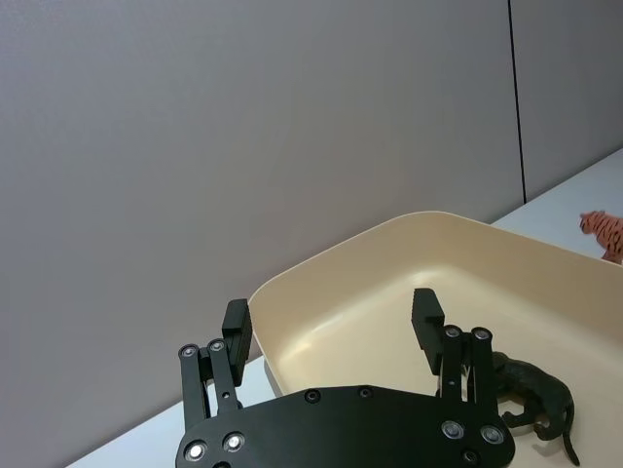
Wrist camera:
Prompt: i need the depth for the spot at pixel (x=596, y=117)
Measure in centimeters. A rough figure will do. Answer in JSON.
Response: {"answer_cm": 60}

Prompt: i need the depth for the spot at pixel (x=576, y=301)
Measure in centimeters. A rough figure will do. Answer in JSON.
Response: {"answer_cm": 31}

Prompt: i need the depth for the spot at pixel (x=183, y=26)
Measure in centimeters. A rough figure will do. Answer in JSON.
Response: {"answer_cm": 30}

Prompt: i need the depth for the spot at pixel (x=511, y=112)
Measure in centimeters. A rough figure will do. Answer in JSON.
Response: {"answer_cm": 51}

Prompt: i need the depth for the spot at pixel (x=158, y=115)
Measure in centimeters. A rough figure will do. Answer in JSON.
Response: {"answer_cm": 31}

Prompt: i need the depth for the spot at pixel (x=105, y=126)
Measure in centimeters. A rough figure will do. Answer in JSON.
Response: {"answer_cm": 29}

